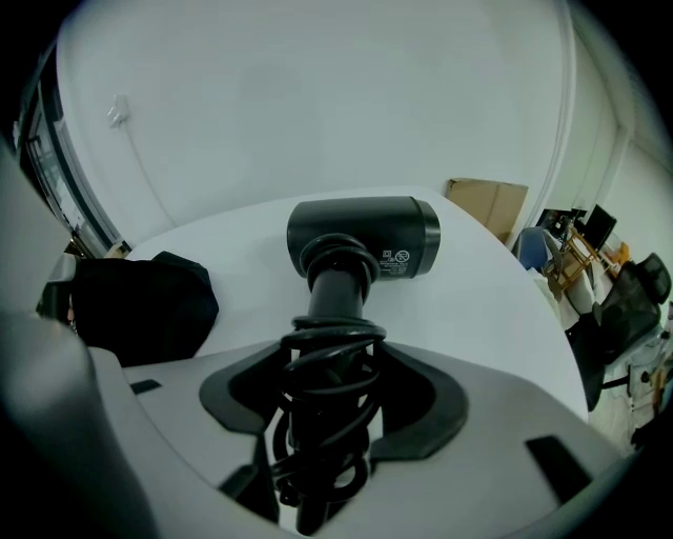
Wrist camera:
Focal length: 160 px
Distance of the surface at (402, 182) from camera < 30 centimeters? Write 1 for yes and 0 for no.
0
